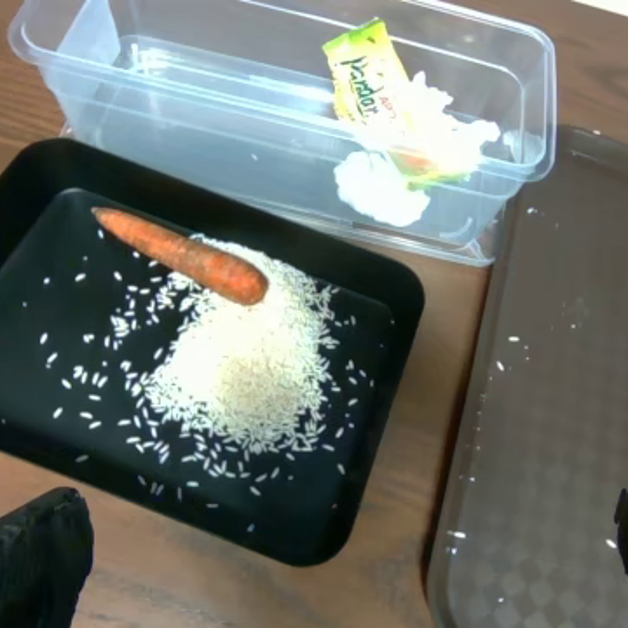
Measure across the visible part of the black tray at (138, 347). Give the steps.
Actual span ≈ 18.7 cm
Endpoints: (87, 480), (199, 189)
Apparent span = √((199 - 87)² + (480 - 189)²) = 312 px
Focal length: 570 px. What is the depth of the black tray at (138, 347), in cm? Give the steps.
Distance = focal length · actual span / apparent span = 570 · 18.7 / 312 = 34.2 cm
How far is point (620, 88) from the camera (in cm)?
52.4
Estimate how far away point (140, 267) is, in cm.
37.2
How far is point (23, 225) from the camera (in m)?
0.36
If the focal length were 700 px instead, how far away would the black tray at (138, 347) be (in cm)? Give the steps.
Distance = focal length · actual span / apparent span = 700 · 18.7 / 312 = 42.0 cm
